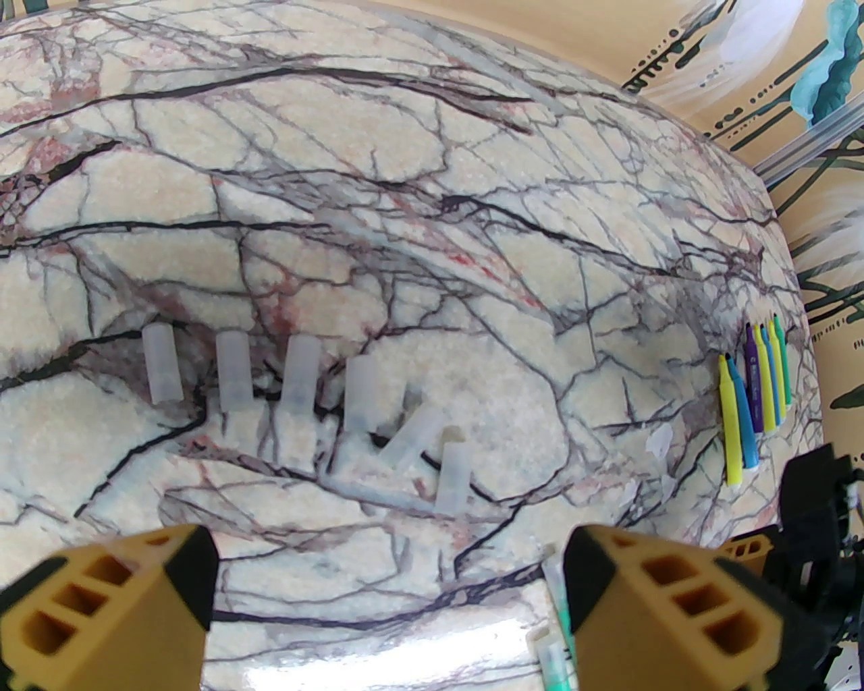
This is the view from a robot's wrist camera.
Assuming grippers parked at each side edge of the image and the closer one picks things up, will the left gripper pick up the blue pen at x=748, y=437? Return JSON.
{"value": "no"}
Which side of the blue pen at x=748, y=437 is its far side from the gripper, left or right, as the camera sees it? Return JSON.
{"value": "right"}
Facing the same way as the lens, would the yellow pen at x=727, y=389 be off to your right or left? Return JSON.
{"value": "right"}
